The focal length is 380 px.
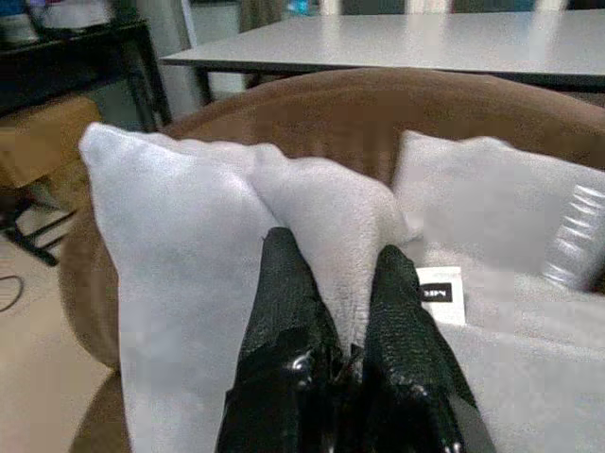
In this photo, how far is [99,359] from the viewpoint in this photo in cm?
57.0

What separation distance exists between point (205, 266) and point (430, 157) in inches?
17.31

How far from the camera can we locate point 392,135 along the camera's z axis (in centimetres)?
58.2

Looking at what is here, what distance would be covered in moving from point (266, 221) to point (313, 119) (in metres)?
0.536

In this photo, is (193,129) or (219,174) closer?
(219,174)

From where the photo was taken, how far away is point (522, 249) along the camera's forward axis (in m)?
0.399

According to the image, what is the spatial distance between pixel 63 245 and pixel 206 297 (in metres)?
0.523

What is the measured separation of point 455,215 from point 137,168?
38.5cm

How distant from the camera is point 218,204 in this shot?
110mm

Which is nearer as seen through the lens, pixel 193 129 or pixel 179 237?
pixel 179 237

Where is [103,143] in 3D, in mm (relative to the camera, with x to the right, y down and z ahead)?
(-63, -25, 120)

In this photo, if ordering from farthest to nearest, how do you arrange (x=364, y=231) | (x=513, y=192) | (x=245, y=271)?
1. (x=513, y=192)
2. (x=245, y=271)
3. (x=364, y=231)

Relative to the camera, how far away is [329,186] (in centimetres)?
7.9

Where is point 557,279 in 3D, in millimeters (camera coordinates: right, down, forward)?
(260, 57, 394)

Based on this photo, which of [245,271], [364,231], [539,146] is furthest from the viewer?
[539,146]

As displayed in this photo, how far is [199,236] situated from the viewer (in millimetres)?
113

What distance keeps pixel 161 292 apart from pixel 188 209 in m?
0.029

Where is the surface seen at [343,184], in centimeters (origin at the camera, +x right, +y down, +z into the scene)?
(0.8, -0.8, 7.8)

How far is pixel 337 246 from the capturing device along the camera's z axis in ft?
0.219

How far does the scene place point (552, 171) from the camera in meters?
0.424

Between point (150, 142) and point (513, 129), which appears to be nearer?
point (150, 142)

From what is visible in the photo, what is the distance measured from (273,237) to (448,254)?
380mm

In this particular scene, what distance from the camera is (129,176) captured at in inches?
4.72
